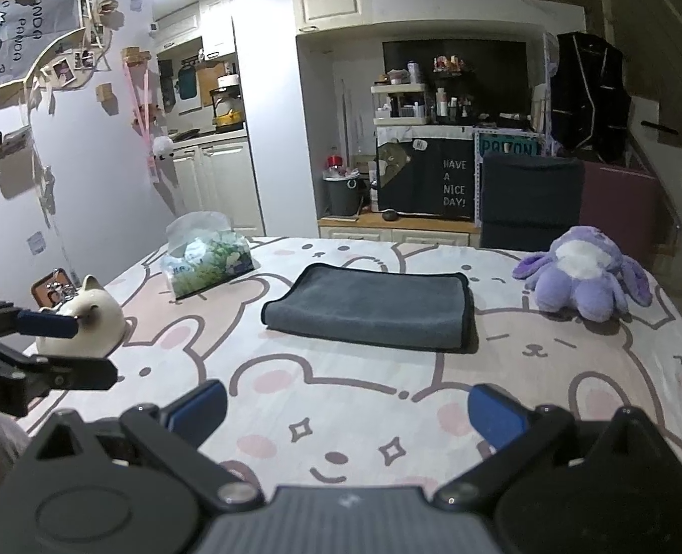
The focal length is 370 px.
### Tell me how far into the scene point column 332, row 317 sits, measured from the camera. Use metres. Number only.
0.521

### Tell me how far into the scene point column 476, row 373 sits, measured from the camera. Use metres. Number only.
0.425

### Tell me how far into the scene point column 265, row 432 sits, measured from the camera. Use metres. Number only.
0.378

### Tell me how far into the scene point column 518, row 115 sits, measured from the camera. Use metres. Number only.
2.008

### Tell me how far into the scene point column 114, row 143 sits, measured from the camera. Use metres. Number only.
1.040

